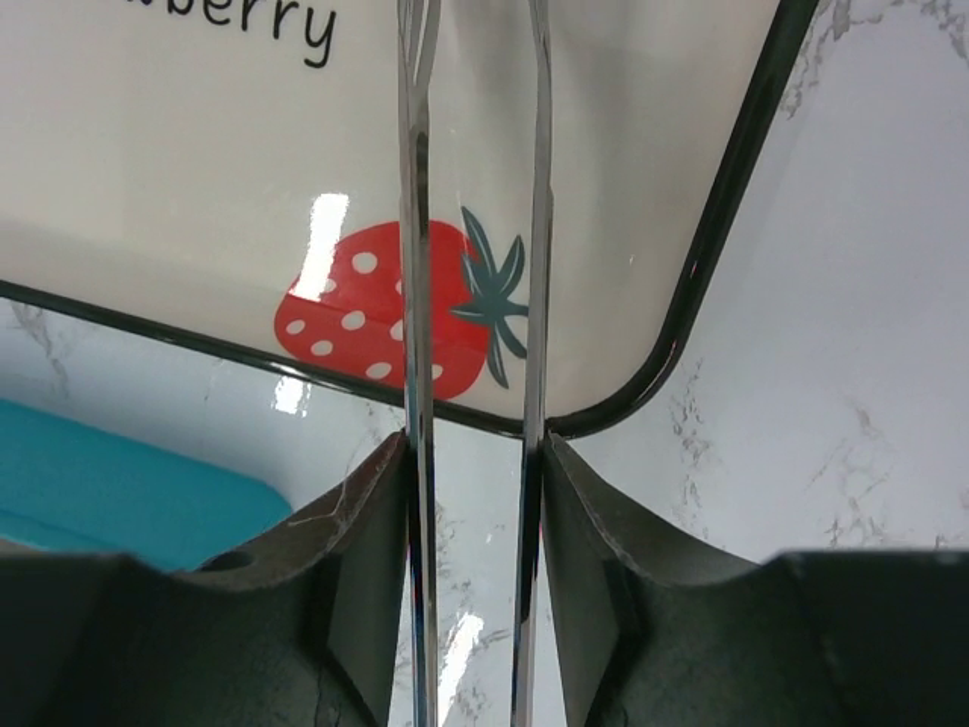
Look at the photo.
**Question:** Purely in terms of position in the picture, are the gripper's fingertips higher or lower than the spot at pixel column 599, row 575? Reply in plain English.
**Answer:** In the picture, the gripper's fingertips appear higher than the spot at pixel column 599, row 575.

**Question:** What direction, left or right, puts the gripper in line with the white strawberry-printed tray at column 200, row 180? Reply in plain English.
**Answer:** I'd say left.

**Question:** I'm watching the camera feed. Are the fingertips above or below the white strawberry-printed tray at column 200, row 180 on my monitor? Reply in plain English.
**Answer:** In the camera image, the fingertips are below the white strawberry-printed tray at column 200, row 180.

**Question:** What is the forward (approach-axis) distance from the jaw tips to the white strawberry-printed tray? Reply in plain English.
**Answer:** Still 8.9 cm.

